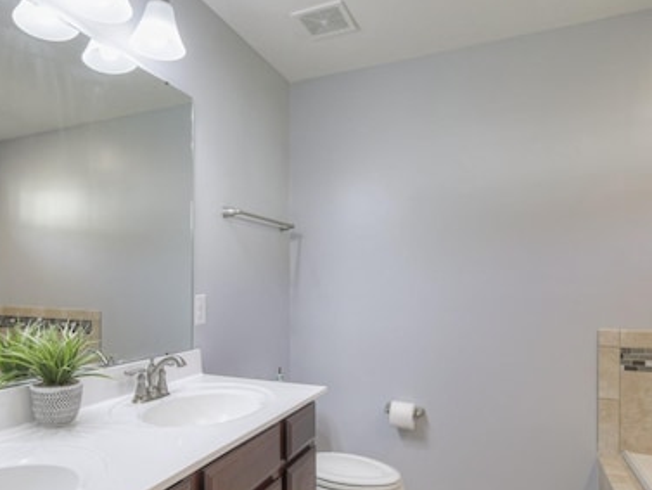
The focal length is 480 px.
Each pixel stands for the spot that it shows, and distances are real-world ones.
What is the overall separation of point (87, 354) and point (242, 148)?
1269 mm

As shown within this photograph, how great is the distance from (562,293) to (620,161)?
23.6 inches

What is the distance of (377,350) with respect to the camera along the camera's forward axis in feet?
8.36

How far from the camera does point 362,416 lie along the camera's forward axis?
8.33 feet

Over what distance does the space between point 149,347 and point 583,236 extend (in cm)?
191

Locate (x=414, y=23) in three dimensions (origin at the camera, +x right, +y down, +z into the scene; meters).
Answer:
(0.37, -0.97, 2.32)

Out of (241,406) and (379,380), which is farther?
(379,380)

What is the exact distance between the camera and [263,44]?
242cm

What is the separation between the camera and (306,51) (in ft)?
8.24

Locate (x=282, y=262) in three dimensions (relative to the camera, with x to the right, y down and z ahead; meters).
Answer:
(-0.25, 0.10, 2.66)

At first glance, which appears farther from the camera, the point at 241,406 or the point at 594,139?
the point at 594,139

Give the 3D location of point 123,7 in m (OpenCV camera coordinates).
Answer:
(-0.60, -0.69, 1.42)

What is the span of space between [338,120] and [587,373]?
1.73 meters

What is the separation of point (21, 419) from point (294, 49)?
2050mm

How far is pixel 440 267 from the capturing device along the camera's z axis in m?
2.48

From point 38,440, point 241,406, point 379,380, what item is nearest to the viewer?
point 38,440

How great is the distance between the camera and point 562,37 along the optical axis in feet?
7.96

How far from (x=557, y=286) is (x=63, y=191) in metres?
2.08

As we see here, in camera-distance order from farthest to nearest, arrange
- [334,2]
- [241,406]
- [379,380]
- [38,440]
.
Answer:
[379,380], [334,2], [241,406], [38,440]

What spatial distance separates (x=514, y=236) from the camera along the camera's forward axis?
94.1 inches

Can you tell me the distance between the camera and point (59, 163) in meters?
1.41

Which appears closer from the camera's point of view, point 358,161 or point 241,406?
point 241,406

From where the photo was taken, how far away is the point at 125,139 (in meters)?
1.68
